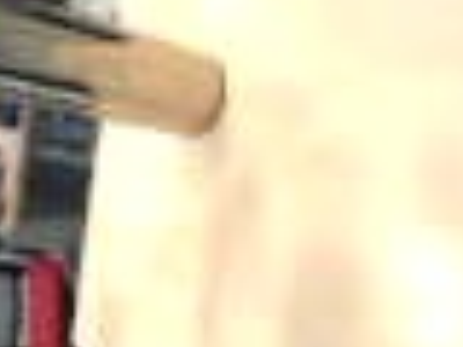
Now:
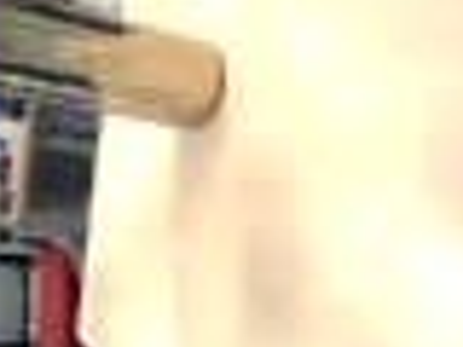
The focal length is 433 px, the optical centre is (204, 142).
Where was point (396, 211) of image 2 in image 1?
[394, 216]
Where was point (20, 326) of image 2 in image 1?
[10, 335]
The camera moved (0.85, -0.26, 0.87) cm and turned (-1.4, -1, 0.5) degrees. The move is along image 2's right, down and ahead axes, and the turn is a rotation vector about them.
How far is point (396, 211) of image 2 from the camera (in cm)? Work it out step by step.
In image 1: (394, 216)
Lens distortion: too large to triangulate
Depth by eye ≈ 27.2 cm
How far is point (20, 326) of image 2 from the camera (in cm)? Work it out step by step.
In image 1: (10, 335)
Lens distortion: too large to triangulate
Depth by eye ≈ 178.6 cm
